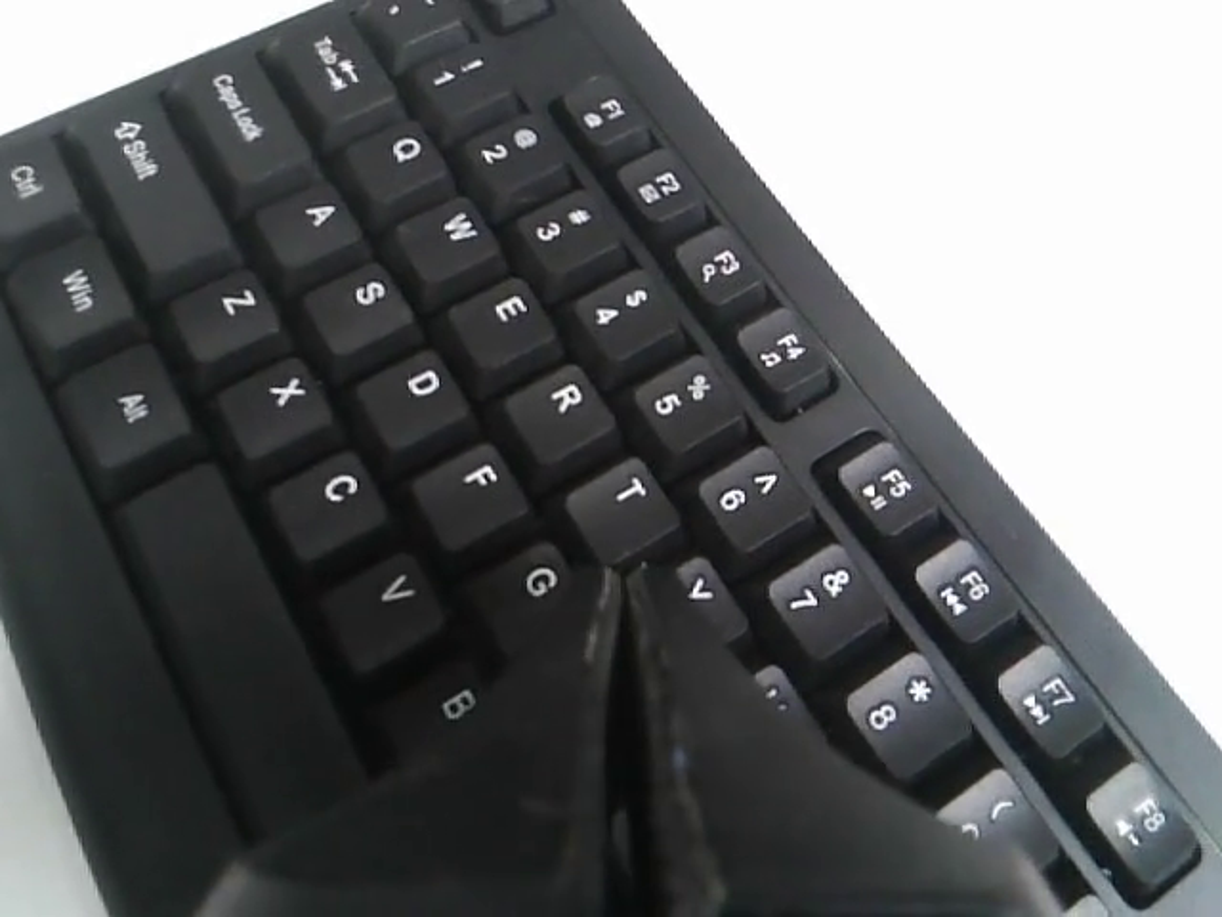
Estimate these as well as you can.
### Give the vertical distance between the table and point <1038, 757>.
22 millimeters

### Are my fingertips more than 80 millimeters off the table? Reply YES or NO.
NO

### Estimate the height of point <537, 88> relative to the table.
19 millimeters

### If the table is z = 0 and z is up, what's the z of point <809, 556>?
21 millimeters

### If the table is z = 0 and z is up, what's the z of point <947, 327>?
0 millimeters

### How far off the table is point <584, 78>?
19 millimeters

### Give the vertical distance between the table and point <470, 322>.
21 millimeters

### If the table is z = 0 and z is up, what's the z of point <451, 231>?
21 millimeters

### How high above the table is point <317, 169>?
19 millimeters

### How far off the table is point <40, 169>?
17 millimeters

